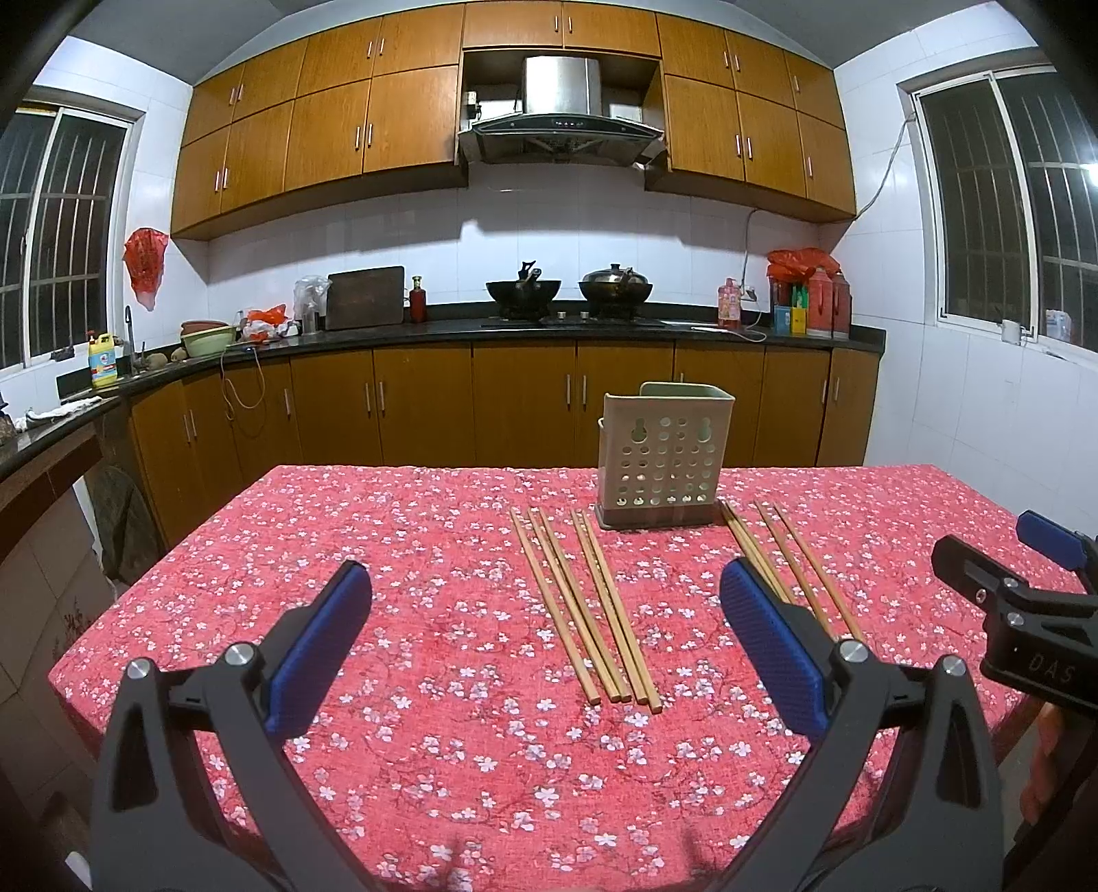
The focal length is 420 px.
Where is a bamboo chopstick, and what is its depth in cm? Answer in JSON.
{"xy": [535, 565], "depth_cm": 37.2}
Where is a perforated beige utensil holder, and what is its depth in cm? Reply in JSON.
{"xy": [661, 441], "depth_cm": 40.3}
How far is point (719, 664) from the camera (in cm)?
24.9
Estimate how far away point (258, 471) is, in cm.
155.8
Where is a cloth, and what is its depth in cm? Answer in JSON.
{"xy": [455, 754], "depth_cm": 18.8}
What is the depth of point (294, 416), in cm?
150.0
